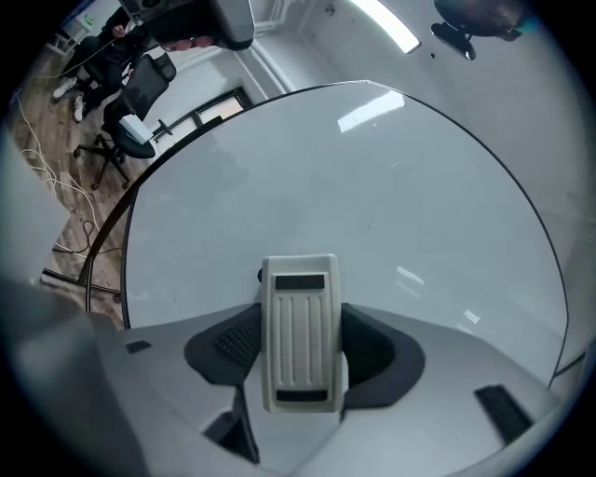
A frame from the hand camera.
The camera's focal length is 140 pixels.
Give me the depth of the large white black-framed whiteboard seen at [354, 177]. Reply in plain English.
The distance from the camera to the large white black-framed whiteboard seen at [354, 177] comes out to 0.152 m.
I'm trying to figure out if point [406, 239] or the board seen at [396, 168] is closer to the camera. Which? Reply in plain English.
Between the board seen at [396, 168] and point [406, 239], the nearer to the camera turns out to be point [406, 239].
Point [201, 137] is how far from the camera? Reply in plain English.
In camera coordinates, point [201, 137] has a depth of 0.287 m.
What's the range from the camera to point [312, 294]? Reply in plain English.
The range from the camera to point [312, 294] is 0.087 m.
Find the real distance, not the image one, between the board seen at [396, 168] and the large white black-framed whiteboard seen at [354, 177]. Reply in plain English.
The direct distance between the board seen at [396, 168] and the large white black-framed whiteboard seen at [354, 177] works out to 0.064 m.
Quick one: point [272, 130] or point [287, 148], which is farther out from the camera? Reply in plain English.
Depth comparison of point [287, 148] and point [272, 130]: the farther is point [272, 130].
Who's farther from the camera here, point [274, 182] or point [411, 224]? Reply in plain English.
As for point [274, 182] and point [411, 224], the farther away is point [274, 182].
